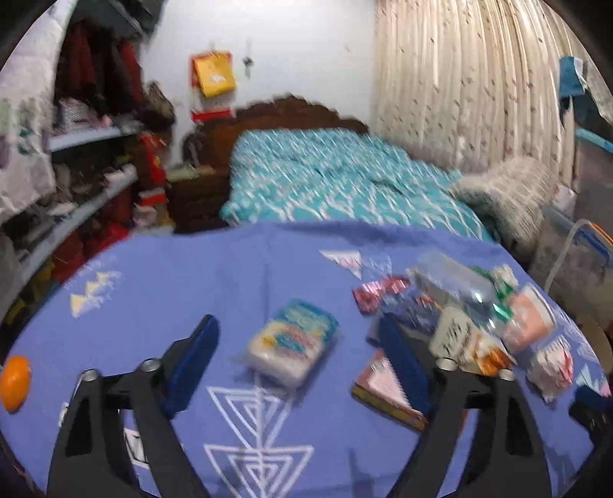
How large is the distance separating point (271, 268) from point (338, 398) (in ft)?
0.829

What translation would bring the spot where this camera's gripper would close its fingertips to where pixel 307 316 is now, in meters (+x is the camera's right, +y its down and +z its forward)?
(0.008, 0.030, 0.123)

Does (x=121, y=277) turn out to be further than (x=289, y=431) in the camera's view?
Yes

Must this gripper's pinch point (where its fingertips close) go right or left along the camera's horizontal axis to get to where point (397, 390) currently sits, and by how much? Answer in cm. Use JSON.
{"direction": "right", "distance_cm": 9.0}

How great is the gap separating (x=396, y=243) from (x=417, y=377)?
1.599 ft

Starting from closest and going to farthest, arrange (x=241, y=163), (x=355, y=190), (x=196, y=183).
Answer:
1. (x=355, y=190)
2. (x=241, y=163)
3. (x=196, y=183)

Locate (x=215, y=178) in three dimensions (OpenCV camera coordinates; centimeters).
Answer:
(-63.1, -58.6, 160.5)

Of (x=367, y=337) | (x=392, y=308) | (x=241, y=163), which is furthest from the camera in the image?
(x=241, y=163)

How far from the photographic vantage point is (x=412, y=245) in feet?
1.699

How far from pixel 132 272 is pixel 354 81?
2.496 metres

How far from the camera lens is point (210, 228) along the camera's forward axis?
1738 millimetres

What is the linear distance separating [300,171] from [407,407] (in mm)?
1239

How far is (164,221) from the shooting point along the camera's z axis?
166.2 centimetres

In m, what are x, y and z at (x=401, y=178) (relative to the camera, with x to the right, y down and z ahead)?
(0.549, -0.428, 1.148)

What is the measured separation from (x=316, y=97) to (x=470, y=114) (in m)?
1.409

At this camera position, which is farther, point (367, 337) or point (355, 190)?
point (355, 190)

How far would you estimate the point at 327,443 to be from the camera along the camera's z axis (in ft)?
0.515

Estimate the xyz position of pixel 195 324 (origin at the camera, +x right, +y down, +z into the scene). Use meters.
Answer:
(-0.136, 0.087, 0.275)

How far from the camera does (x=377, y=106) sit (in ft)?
6.488

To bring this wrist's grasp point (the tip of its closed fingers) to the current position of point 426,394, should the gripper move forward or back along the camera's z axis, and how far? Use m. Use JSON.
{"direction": "back", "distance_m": 0.070}

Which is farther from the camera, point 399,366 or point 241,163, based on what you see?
point 241,163

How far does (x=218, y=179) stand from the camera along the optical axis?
1.610 meters

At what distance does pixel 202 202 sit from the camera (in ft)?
5.358

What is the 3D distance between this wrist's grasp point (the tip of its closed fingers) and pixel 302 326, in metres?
0.115

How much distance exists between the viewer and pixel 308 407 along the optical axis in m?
0.191

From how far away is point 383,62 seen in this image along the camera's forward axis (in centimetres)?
165.7

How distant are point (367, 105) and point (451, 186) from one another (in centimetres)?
173.7
